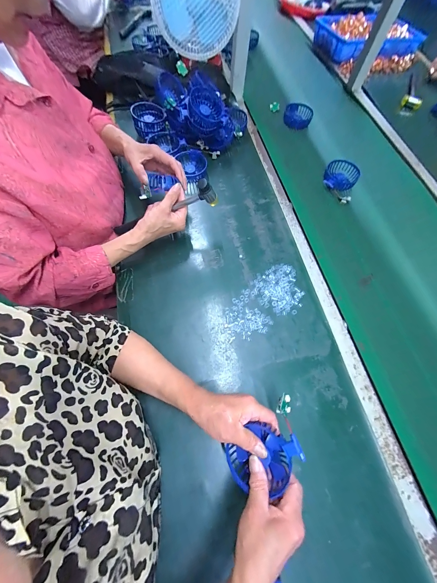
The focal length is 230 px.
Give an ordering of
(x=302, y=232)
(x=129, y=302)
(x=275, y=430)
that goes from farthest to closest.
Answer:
1. (x=302, y=232)
2. (x=129, y=302)
3. (x=275, y=430)

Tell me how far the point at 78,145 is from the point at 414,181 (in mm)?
863

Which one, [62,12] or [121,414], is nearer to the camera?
[121,414]

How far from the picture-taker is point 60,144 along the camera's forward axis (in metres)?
0.385

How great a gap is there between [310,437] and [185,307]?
322 millimetres

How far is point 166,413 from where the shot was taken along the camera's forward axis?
387mm

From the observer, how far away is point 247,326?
0.454 meters

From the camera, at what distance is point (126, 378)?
0.360 metres

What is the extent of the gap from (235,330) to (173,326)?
0.412 ft

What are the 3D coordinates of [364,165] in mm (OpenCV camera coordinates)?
(478, -411, 744)

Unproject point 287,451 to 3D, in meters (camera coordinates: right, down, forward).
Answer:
(0.090, 0.209, 0.298)

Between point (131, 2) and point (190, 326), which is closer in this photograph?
point (190, 326)

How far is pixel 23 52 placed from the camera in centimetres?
32.5

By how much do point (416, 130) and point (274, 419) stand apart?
102.0 cm

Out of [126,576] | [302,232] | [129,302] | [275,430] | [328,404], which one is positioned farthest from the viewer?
[302,232]

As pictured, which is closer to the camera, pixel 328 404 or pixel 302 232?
pixel 328 404

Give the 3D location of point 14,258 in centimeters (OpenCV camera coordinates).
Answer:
(-30.8, -5.0, 34.3)

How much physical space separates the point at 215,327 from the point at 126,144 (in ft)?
1.440

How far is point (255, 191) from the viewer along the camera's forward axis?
596 millimetres

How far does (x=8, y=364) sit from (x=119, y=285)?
1.005 feet

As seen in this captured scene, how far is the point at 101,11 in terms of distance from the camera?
799mm

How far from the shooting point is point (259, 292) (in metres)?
0.482

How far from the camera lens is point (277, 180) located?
24.32 inches
